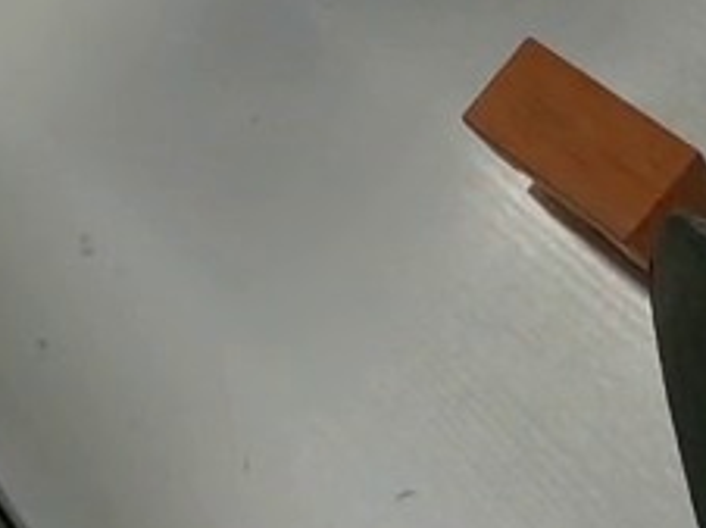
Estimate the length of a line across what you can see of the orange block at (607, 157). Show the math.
True size: about 3.4 cm
Opposite edges: (565, 217), (642, 110)
Size in pixels = sqrt((642 - 565)^2 + (217 - 110)^2) = 132 px
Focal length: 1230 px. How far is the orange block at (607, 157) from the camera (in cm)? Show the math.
Depth = focal length * true size / size in pixels = 1230 * 3.4 / 132 = 31.7 cm
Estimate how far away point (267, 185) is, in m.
0.45
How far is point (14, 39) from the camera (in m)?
0.54
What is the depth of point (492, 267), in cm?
39.4
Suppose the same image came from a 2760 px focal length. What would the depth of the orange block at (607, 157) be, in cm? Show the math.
Depth = focal length * true size / size in pixels = 2760 * 3.4 / 132 = 71.1 cm
